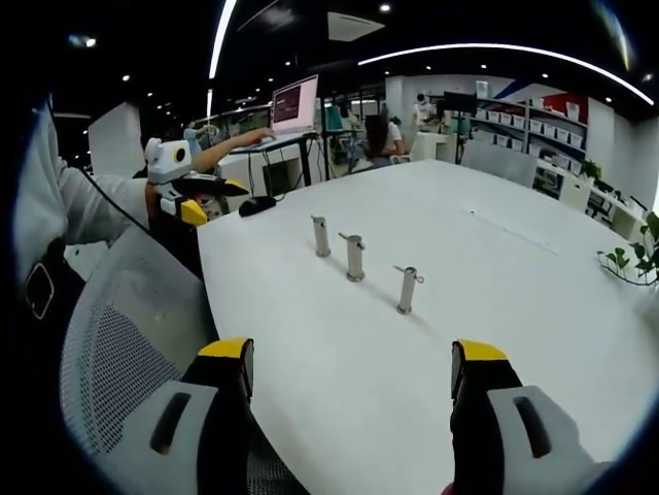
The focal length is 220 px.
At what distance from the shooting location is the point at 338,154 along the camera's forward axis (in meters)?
3.088

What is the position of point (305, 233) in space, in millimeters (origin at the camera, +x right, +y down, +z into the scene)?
(-76, -31, 436)

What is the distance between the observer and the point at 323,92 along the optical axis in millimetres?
1591

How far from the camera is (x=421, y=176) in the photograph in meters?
0.768

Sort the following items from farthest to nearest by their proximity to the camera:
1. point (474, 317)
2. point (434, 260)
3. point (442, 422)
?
1. point (434, 260)
2. point (474, 317)
3. point (442, 422)

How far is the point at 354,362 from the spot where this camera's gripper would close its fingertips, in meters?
0.093

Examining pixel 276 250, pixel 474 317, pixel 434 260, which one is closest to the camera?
pixel 474 317

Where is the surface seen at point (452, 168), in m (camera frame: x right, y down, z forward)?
(0.530, -0.387, 0.909)

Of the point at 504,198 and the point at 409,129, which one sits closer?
the point at 504,198

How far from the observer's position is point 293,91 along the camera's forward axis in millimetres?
737

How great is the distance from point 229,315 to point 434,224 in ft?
1.377

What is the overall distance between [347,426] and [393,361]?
8.3cm

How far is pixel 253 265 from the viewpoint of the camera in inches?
13.90

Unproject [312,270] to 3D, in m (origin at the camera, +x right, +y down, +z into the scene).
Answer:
(-0.047, 0.034, 0.334)

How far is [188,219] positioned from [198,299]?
0.133 meters

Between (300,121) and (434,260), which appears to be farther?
(300,121)

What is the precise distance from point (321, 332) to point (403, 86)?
261.82 inches

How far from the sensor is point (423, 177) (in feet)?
2.481

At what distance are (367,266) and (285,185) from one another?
239.5 centimetres

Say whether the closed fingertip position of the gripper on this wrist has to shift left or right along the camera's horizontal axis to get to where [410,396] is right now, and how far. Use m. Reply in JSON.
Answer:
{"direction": "right", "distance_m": 0.059}

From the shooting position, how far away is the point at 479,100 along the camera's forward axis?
344.3cm

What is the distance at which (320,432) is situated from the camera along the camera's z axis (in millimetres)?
138

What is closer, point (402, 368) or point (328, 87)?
point (402, 368)

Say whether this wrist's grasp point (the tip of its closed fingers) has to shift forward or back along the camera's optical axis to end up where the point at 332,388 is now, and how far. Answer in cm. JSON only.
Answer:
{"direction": "forward", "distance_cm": 5.1}

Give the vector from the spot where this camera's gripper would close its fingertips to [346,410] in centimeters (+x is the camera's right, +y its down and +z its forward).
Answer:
(-0.1, 8.4, 3.1)

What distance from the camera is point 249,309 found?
0.879 ft

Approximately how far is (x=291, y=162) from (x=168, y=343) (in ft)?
7.719
